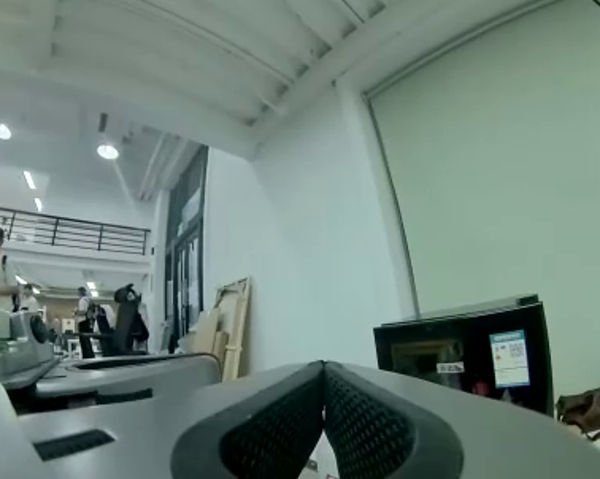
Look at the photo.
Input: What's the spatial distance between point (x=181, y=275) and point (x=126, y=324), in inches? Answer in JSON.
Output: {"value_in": 101.0}
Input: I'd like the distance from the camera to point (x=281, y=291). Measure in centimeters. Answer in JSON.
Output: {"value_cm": 169.6}
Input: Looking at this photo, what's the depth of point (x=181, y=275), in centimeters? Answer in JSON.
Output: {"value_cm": 429.0}
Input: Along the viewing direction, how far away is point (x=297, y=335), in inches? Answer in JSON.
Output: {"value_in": 59.6}
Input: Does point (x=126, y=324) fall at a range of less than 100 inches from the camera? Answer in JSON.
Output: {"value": true}
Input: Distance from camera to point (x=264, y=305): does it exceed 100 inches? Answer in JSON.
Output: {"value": false}
